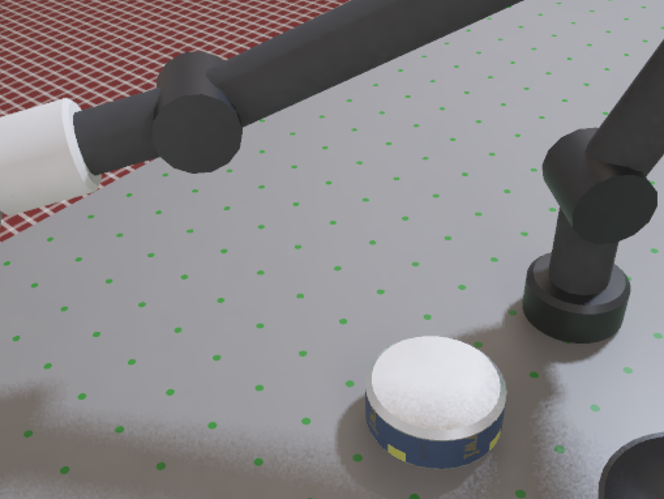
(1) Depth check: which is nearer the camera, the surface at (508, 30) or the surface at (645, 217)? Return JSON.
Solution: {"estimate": "surface at (645, 217)"}
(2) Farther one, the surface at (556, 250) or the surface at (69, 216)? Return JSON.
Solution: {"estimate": "surface at (69, 216)"}
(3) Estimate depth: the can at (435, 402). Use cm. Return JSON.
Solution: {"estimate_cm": 50.1}
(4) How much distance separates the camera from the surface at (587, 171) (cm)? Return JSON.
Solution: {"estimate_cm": 51.7}
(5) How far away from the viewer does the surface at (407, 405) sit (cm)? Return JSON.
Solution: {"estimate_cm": 50.0}
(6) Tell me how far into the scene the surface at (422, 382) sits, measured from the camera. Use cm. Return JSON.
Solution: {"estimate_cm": 51.4}
